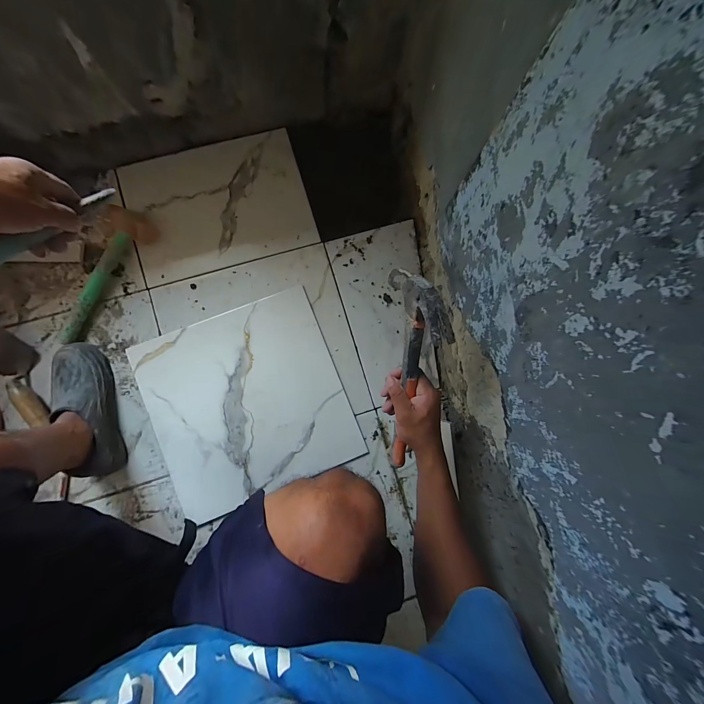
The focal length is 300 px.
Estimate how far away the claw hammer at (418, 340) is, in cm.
43.6
